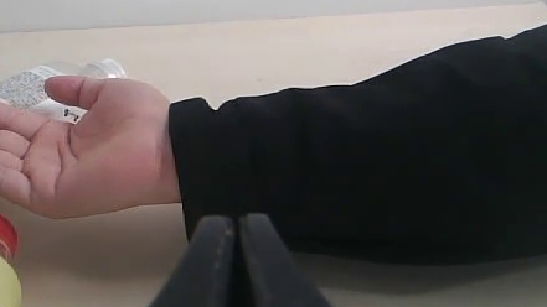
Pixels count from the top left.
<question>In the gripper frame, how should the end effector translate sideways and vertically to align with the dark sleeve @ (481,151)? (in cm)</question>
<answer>12.2cm to the right, then 5.7cm down</answer>
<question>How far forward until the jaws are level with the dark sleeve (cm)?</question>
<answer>16.5cm</answer>
